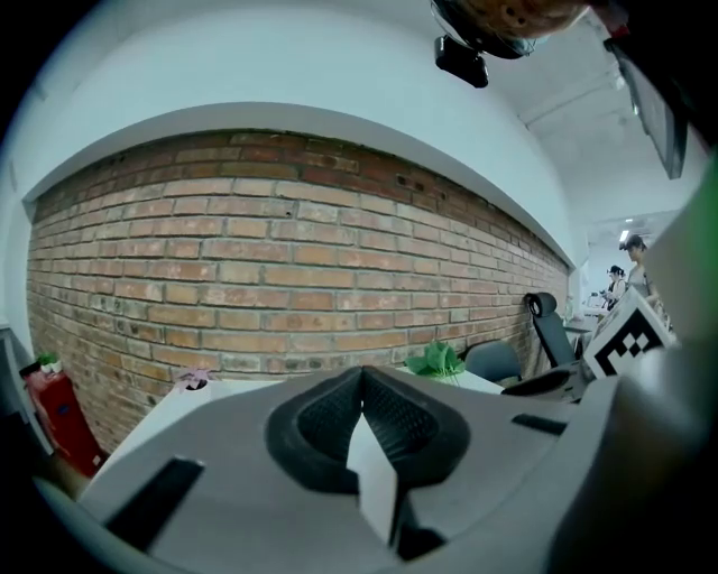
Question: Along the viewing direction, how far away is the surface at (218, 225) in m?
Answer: Approximately 0.335 m

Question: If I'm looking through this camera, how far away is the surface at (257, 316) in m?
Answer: Approximately 0.371 m

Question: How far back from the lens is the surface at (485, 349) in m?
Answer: Approximately 0.574 m

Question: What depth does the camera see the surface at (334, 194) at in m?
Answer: Approximately 0.430 m

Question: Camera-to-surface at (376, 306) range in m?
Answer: Approximately 0.471 m

